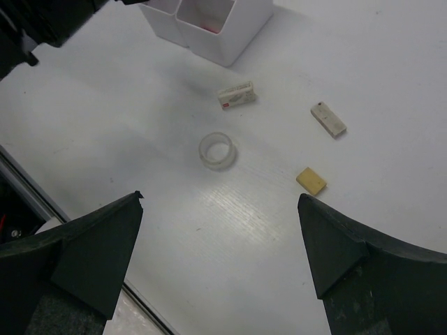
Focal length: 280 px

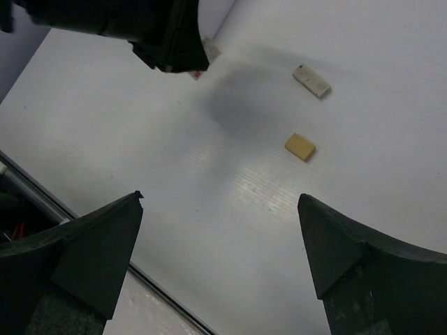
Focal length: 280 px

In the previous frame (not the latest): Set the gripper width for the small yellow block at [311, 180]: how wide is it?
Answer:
3 cm.
